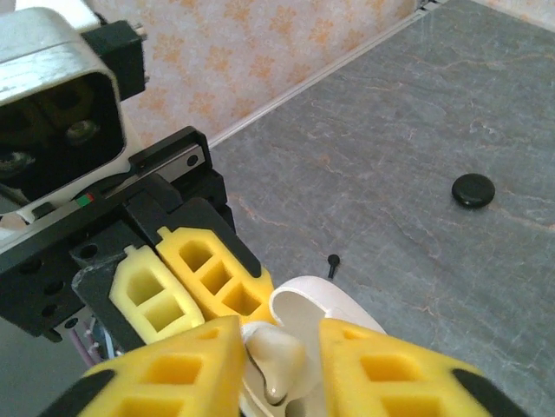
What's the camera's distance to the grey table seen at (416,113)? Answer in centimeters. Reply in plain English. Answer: 54.8 centimetres, roughly.
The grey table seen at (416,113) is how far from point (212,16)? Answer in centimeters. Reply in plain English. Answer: Close to 38.1 centimetres.
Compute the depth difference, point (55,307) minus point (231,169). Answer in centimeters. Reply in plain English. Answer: Estimated -47.0 centimetres.
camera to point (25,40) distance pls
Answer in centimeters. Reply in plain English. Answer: The camera is 7.6 centimetres from point (25,40).
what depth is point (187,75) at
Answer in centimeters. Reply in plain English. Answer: It's about 62.7 centimetres away.
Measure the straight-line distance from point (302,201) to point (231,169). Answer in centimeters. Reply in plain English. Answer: Around 15.8 centimetres, point to point.
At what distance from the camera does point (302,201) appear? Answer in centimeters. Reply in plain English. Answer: 52.3 centimetres from the camera.
